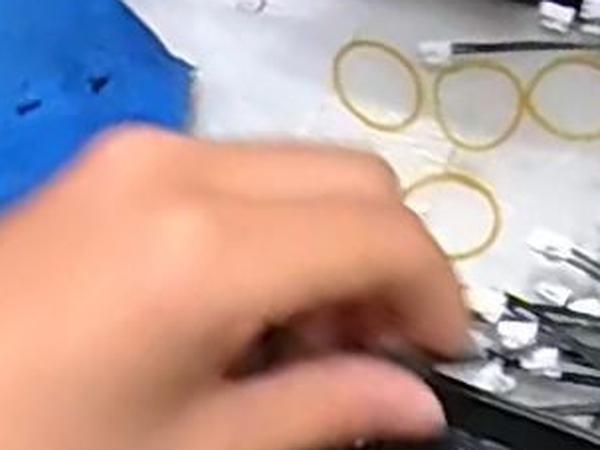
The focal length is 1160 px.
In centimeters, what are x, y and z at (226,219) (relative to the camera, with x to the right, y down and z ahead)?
(-1.2, -0.1, 20.2)

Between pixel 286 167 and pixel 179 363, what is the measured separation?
43mm

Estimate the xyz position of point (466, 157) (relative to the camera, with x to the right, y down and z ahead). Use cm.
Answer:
(4.8, -2.0, 33.6)

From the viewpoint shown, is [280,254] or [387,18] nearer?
[280,254]

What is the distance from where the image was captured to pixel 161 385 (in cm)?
20.5

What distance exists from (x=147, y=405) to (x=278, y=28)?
0.187m

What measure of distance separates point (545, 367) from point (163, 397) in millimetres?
116

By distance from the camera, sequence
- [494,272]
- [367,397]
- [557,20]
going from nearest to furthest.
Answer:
[367,397] < [494,272] < [557,20]

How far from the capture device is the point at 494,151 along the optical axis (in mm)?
336

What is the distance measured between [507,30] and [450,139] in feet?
0.136

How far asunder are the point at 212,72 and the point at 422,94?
6.3 cm

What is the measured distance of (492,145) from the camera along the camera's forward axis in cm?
33.7

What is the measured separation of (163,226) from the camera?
0.653 ft

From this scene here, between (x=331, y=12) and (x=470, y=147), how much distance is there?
6.6cm

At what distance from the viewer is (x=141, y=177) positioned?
20.9 cm

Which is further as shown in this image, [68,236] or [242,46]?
[242,46]

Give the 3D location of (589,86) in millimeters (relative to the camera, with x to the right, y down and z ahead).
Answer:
(86, -41, 341)

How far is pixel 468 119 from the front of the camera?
34.1 centimetres

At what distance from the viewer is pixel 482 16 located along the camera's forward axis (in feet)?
1.166

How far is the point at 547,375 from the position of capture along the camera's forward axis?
28.5 cm

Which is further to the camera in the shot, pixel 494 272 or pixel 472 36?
pixel 472 36

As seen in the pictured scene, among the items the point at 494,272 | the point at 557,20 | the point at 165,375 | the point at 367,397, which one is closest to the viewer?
the point at 165,375

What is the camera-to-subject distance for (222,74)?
0.355m
